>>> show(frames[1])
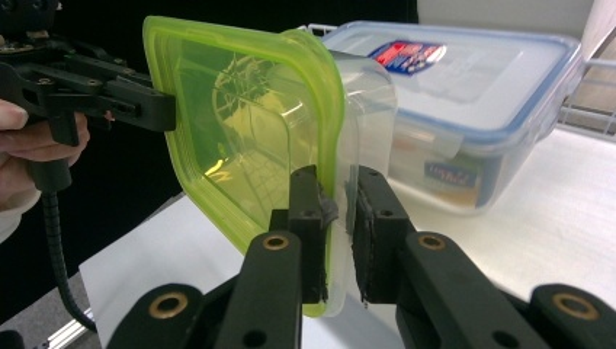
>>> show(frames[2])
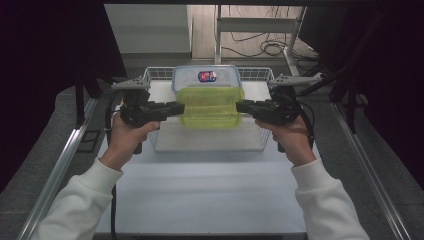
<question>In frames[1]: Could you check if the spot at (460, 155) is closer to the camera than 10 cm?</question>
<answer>no</answer>
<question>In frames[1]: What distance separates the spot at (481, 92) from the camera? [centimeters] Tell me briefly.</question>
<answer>Looks like 18.0 cm.</answer>
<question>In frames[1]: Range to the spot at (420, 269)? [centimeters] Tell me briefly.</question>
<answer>Approximately 6.1 cm.</answer>
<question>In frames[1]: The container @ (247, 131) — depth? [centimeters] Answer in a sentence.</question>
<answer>The depth is 17.3 cm.</answer>
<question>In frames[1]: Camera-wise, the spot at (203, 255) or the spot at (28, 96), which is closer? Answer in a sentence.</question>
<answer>It's the spot at (28, 96).</answer>
